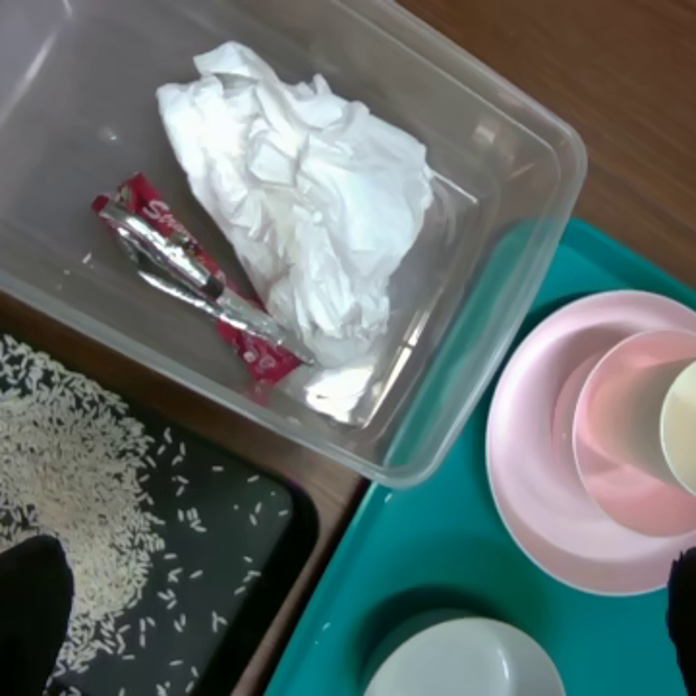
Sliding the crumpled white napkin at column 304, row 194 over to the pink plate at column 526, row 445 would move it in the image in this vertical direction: down.
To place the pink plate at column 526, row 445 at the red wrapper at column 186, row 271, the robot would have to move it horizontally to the left in the image.
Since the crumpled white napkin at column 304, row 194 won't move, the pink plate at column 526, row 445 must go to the left in the image to meet it.
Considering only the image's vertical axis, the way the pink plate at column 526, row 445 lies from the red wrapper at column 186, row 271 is down.
